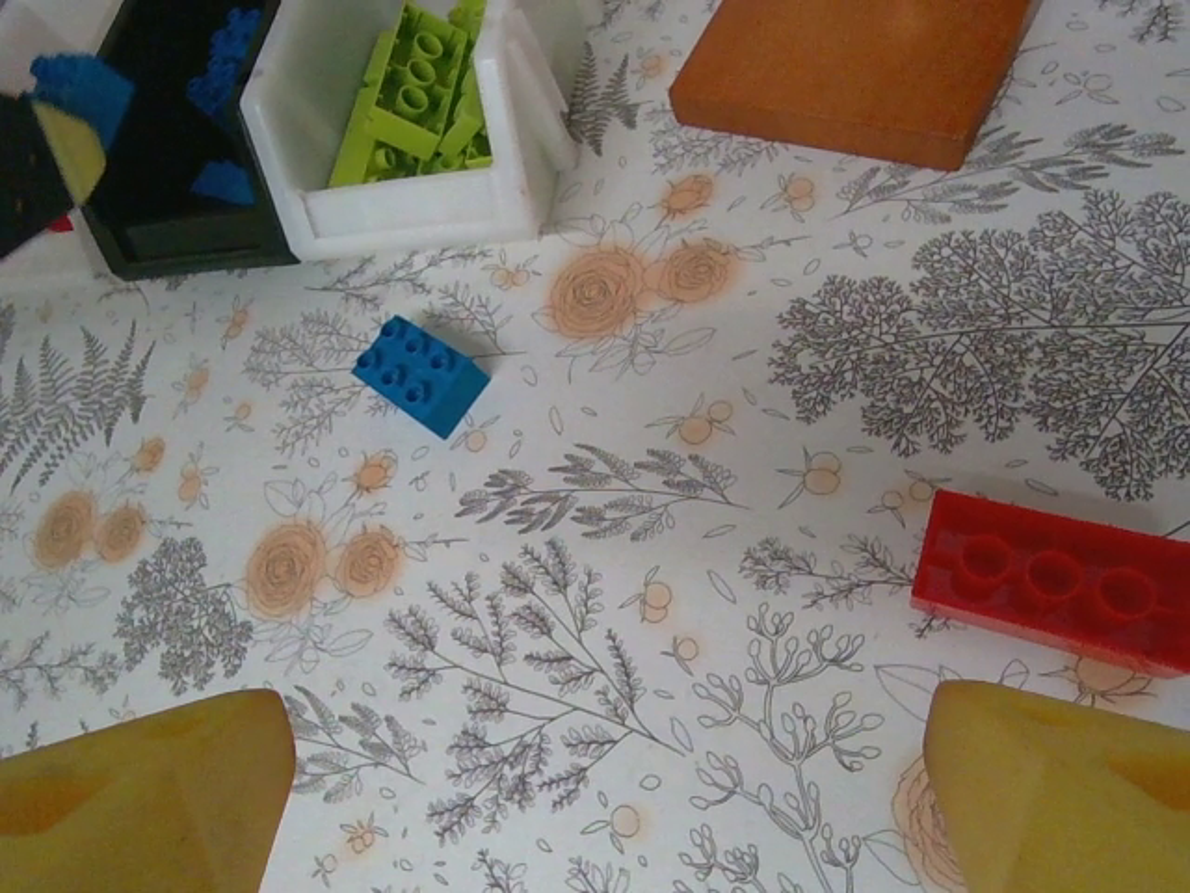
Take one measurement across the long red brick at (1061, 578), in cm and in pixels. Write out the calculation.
True size ≈ 3.2 cm
Opposite edges: (1048, 642), (1074, 520)
Size in pixels = √((1074 − 1048)² + (642 − 520)²) = 125 px
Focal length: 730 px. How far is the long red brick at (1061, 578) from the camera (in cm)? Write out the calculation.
Distance from the camera = focal length × true size ÷ size in pixels = 730 × 3.2 ÷ 125 = 18.7 cm
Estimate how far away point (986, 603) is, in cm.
19.1
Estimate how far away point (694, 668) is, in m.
0.23
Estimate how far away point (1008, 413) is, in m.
0.23
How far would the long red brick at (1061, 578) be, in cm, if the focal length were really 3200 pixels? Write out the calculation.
Distance from the camera = focal length × true size ÷ size in pixels = 3200 × 3.2 ÷ 125 = 81.9 cm
